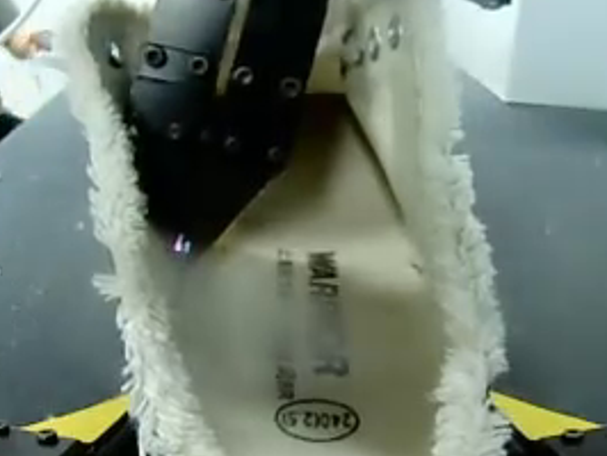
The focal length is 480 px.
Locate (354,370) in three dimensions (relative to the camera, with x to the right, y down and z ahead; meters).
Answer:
(0.011, 0.032, 0.105)

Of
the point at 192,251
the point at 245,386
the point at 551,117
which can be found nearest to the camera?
the point at 245,386

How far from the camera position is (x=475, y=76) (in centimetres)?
39.9

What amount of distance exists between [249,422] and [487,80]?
365mm

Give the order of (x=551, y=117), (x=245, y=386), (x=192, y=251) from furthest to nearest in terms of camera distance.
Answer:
(x=551, y=117) → (x=192, y=251) → (x=245, y=386)

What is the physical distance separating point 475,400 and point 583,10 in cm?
35.6

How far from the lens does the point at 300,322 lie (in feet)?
0.384

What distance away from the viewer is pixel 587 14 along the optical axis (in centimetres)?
30.5

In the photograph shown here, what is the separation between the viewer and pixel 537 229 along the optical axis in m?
0.198

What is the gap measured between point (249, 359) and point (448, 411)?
0.161ft

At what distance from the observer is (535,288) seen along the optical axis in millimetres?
165

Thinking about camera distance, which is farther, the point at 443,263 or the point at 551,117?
the point at 551,117

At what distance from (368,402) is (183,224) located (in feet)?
0.224

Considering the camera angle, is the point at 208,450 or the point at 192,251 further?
the point at 192,251

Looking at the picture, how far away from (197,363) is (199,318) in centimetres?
1.5

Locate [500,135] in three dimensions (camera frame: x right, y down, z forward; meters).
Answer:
(0.127, -0.060, 0.289)

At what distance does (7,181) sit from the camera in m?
0.242

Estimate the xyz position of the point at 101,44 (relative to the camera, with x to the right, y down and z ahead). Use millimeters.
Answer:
(-54, -49, 115)

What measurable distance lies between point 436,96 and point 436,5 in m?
0.026

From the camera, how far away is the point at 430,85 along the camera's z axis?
10.2cm

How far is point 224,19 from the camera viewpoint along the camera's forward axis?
0.368 feet

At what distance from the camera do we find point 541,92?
344mm

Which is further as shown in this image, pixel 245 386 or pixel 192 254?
pixel 192 254
